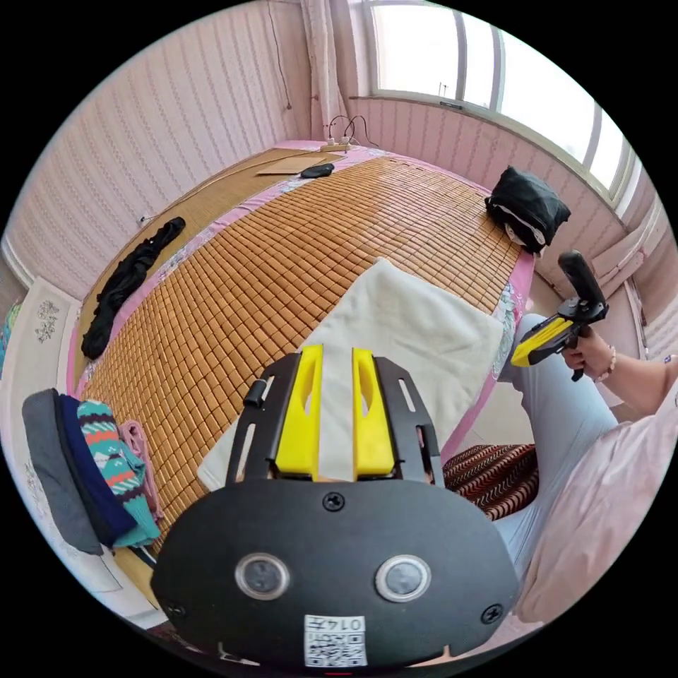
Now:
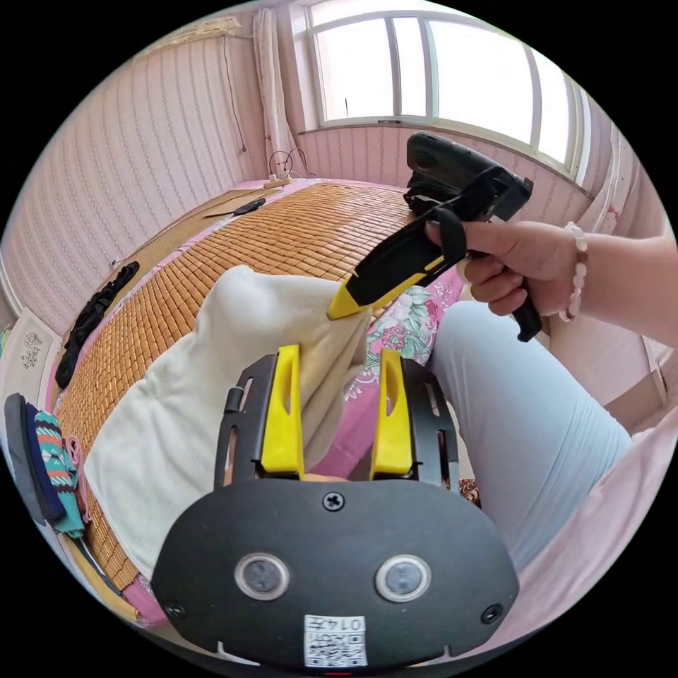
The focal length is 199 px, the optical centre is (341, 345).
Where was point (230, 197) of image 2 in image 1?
[281, 155]
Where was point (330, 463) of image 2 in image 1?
[466, 422]
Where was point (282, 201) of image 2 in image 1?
[355, 171]
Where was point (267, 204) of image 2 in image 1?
[337, 171]
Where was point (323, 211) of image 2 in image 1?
[409, 195]
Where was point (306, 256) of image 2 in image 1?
[418, 246]
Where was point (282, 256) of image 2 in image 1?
[393, 240]
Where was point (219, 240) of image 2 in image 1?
[300, 204]
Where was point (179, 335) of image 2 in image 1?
[297, 307]
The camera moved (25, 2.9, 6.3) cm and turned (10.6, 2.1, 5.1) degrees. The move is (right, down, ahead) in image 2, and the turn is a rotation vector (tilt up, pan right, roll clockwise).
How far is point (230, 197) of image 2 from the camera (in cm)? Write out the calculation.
In image 1: (281, 155)
Lens distortion: too large to triangulate
Estimated depth ≈ 105.2 cm
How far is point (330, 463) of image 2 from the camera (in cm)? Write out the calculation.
In image 1: (466, 422)
Lens distortion: too large to triangulate
Estimated depth ≈ 22.8 cm
